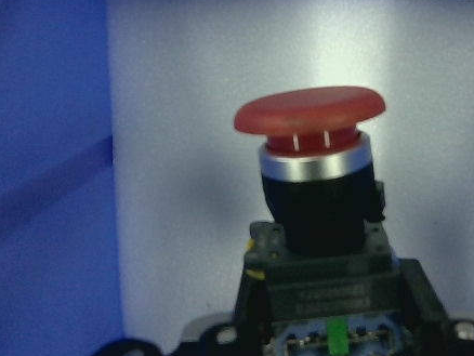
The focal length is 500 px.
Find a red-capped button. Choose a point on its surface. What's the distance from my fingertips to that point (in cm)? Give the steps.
Where the fingertips would meet: at (331, 289), depth ≈ 16.0 cm
Red-capped button: at (307, 121), depth ≈ 12.9 cm
Ahead = object depth - fingertip depth = 12.9 - 16.0 = -3.1 cm
Right of the fingertips ≈ -0.8 cm
Down from the fingertips ≈ -5.4 cm
Straight-line distance = sqrt(ahead^2 + right^2 + down^2) = sqrt((-3.1)^2 + (-0.8)^2 + (-5.4)^2) = 6.3 cm
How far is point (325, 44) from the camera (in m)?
0.18
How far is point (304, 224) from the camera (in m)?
0.13
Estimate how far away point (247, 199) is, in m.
0.19
